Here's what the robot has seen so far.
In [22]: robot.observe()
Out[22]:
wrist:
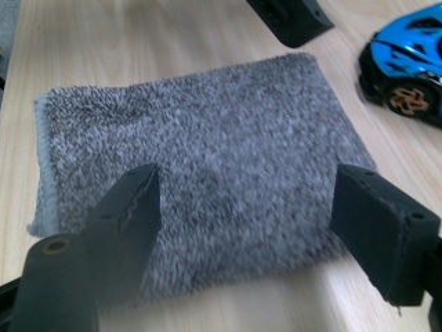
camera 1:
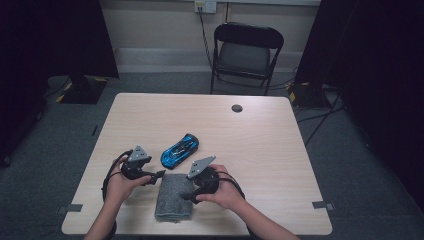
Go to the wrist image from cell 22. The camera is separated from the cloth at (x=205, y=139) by 14.9 cm.
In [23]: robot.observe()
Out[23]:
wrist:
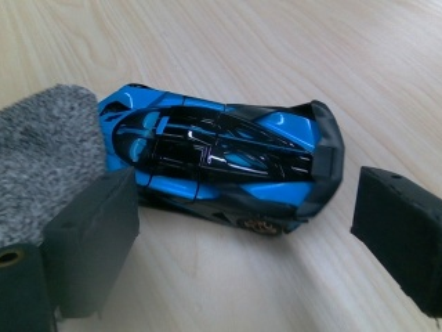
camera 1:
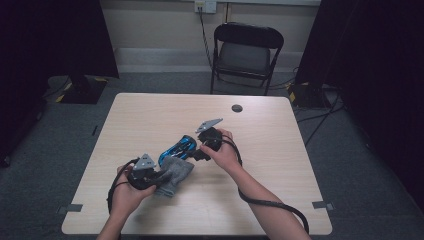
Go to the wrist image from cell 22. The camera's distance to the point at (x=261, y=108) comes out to 15.5 cm.
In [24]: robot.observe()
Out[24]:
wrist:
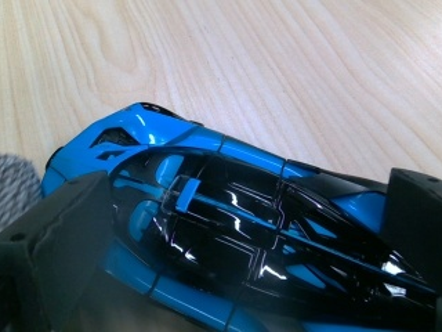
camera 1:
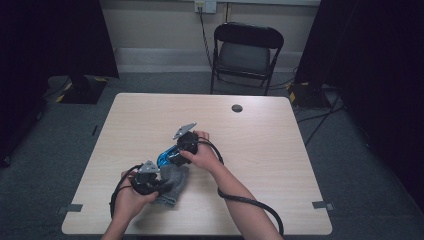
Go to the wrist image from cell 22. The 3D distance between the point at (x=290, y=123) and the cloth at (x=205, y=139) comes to 4.3 cm.
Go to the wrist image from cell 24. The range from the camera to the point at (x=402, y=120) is 14.6 cm.
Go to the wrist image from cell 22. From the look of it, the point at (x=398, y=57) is 15.1 cm from the camera.
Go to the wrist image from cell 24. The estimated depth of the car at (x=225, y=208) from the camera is 8.4 cm.
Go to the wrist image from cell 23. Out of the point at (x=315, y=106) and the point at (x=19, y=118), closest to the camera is the point at (x=19, y=118).
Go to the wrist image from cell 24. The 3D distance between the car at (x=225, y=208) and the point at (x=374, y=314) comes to 4.8 cm.
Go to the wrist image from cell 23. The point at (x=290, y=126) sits 15.2 cm from the camera.
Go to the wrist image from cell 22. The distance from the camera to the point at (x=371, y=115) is 16.1 cm.
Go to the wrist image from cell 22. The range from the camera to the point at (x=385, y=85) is 15.3 cm.
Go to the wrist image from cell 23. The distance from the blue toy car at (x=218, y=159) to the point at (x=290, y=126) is 4.1 cm.
